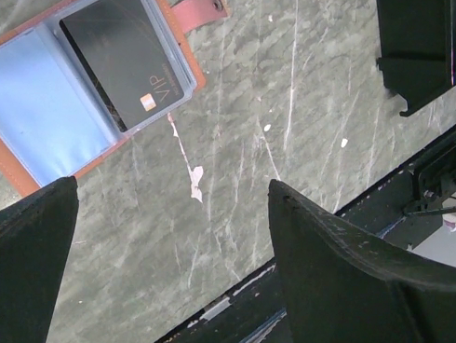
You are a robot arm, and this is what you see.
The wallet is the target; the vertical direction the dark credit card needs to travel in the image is down.
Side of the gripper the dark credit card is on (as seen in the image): left
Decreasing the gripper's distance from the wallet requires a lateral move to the left.
